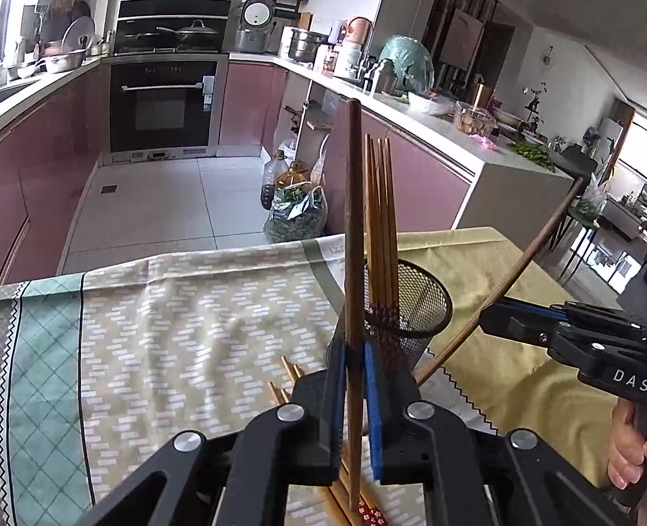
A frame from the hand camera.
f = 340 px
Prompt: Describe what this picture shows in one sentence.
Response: A gripper holds a wooden stick upright over a cloth-covered table with a black mesh holder of sticks, while a second gripper holds another stick at the right and a kitchen fills the background.

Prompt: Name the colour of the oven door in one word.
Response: Black

Prompt: Estimate depth: the patterned beige-and-teal tablecloth at (175, 345). Report lengths in centimeters. Return JSON.
Response: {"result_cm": 28}

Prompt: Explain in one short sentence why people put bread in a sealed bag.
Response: It keeps the bread from drying out too quickly.

Prompt: Which sits further from the lens, the spot at (145, 53) or the spot at (437, 18)? Return JSON.
Response: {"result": "spot at (437, 18)"}

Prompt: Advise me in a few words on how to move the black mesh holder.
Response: Keep it upright so nothing spills.

